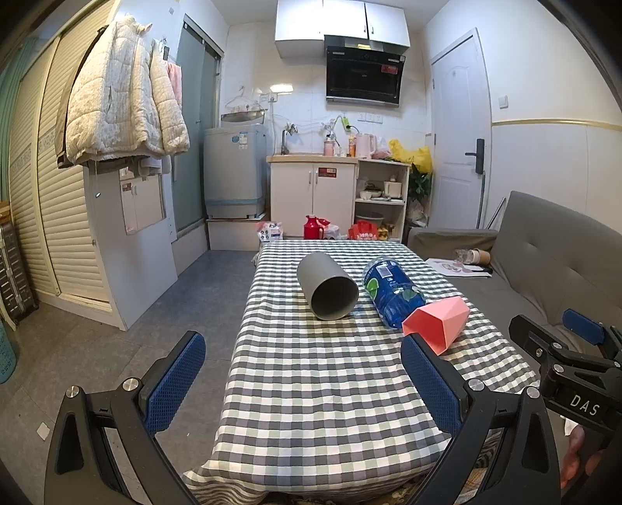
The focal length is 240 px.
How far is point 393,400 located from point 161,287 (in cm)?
147.4

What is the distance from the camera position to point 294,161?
71.70 inches

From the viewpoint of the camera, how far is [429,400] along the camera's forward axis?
2.86 inches

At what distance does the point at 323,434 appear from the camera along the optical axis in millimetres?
171

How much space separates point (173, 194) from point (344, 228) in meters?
1.389

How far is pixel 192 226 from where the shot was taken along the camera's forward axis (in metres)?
1.764

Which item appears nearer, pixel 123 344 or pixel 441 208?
pixel 123 344

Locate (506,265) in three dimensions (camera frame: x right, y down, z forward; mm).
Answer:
(1014, -3, 863)

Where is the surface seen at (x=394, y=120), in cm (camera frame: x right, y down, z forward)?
(92.3, -144.6, 193.6)

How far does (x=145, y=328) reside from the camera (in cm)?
99.9

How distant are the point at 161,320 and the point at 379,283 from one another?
116.6 centimetres

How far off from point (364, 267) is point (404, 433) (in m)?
0.371

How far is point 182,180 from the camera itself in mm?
1544

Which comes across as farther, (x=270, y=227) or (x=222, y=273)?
(x=270, y=227)

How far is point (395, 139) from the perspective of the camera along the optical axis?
200.5cm

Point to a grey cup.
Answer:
(328, 286)

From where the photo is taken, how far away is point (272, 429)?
0.177 m

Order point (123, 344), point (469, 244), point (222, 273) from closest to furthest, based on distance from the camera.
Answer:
1. point (123, 344)
2. point (469, 244)
3. point (222, 273)
